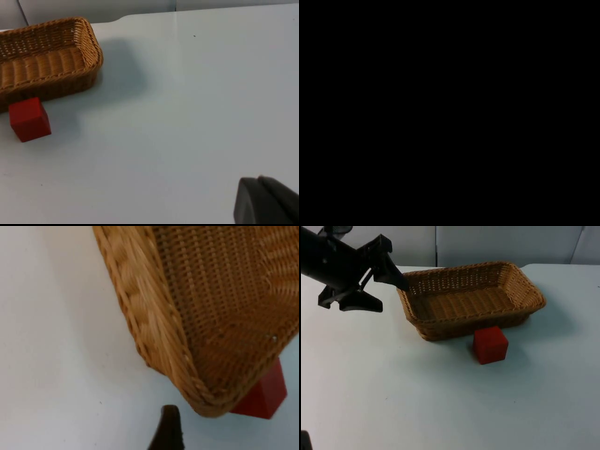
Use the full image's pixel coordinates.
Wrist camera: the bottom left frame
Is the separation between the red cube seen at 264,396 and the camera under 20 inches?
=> Yes.
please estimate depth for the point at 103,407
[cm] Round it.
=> About 22 centimetres.
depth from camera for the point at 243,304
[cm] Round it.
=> About 32 centimetres.
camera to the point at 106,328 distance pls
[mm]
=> About 220 millimetres.
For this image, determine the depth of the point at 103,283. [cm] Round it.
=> About 22 centimetres.
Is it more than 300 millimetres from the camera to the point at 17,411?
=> No.
